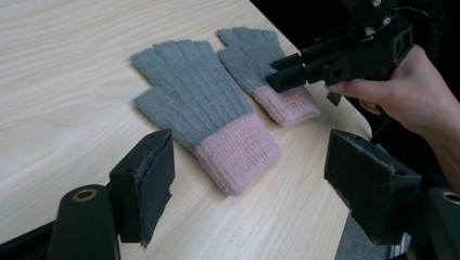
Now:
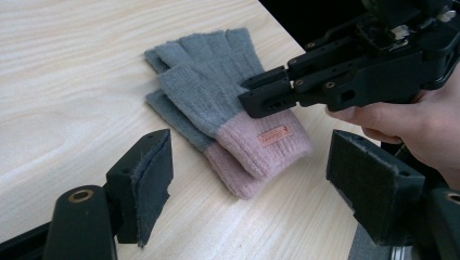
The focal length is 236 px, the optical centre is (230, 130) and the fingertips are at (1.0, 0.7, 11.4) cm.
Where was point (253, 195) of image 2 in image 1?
[242, 191]
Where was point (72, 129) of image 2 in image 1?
[62, 137]
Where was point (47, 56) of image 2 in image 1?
[33, 67]
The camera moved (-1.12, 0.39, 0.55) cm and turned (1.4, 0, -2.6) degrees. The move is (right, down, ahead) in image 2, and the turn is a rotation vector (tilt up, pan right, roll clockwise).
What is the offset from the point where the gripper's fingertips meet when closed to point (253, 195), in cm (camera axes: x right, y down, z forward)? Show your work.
In image 1: (242, 191)
Lens distortion: small
Corrected for the turn = (242, 191) rotated by (-1.4, 0, 2.6) degrees = (239, 198)
Shift in x = 239 - 253 = -14 px
Pixels from centre = 239 - 230 = 9 px
Depth = (focal length * move right - pixels from centre * move ahead) / shift = (236 * (-1.12) - 9 * 0.55) / (-14) = (-264.32 - 4.95) / (-14) = -269.27 / (-14) = 19.2 cm
Right of the camera = (x - centre x) * depth / focal length = (253 - 230) * 19.2 / 236 = 1.9 cm
Down from the camera = (y - centre y) * depth / focal length = (195 - 130) * 19.2 / 236 = 5.3 cm
Offset = (right, down, depth) - fingertips = (1.9, 5.3, 19.2) - (1.0, 0.7, 11.4) = (0.9, 4.6, 7.8) cm
Would the fingertips close on that exact spot? no
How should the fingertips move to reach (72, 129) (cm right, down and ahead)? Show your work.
In image 1: (62, 137)
Lens distortion: small, but the point shifts too little to triangulate reliably
Estimated depth ~ 15.8 cm
Right of the camera = (x - centre x) * depth / focal length = (72 - 230) * 15.8 / 236 = -10.6 cm
Down from the camera = (y - centre y) * depth / focal length = (129 - 130) * 15.8 / 236 = -0.1 cm
Offset = (right, down, depth) - fingertips = (-10.6, -0.1, 15.8) - (1.0, 0.7, 11.4) = (-11.6, -0.8, 4.4) cm
Would the fingertips close on that exact spot? no
